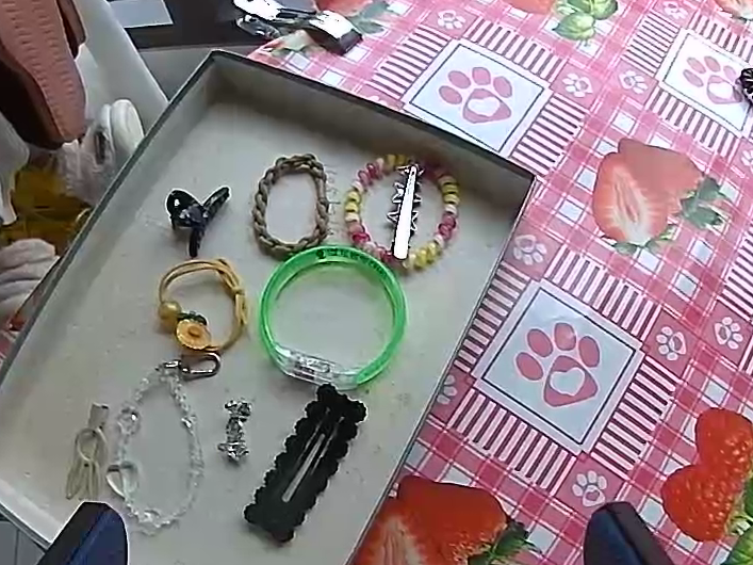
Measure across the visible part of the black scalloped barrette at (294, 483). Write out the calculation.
Physical size ≈ 8.5 cm
Endpoints: (263, 536), (348, 394)
Apparent size = √((348 − 263)² + (536 − 394)²) = 165 px
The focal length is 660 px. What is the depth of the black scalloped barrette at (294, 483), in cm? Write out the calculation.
Distance from the camera = focal length × physical size ÷ apparent size = 660 × 8.5 ÷ 165 = 34.0 cm
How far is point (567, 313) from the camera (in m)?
0.351
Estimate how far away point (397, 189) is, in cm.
36.5
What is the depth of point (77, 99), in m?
0.603
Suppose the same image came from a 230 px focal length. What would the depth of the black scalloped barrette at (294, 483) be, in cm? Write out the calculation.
Distance from the camera = focal length × physical size ÷ apparent size = 230 × 8.5 ÷ 165 = 11.8 cm
